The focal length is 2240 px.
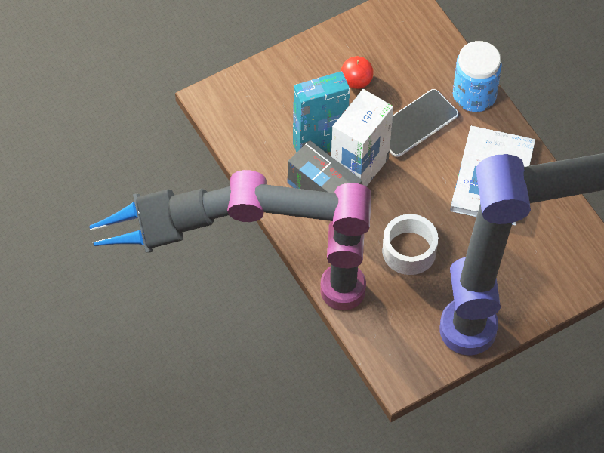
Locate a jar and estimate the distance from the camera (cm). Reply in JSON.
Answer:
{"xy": [477, 76], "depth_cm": 398.9}

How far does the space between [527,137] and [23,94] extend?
1314mm

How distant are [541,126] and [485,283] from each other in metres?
1.246

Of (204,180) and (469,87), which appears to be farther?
(204,180)

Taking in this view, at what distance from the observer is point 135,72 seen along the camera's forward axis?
16.078 feet

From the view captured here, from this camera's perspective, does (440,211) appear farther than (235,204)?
Yes

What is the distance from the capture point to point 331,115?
3.938 metres

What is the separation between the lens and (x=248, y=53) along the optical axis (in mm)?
4929

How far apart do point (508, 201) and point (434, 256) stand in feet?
1.707

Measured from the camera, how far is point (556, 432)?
176.39 inches

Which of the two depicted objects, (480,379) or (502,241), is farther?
(480,379)

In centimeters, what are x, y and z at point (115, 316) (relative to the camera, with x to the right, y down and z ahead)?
(-38.2, 18.5, 459.9)

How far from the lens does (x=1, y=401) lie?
14.762 ft

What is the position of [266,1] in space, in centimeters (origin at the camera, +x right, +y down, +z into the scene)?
(-8.0, -50.4, 500.1)

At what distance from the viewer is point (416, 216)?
3.921 m

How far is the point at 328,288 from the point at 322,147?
295 millimetres

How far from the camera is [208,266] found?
15.289 ft

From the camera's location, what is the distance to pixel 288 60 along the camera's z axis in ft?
13.586
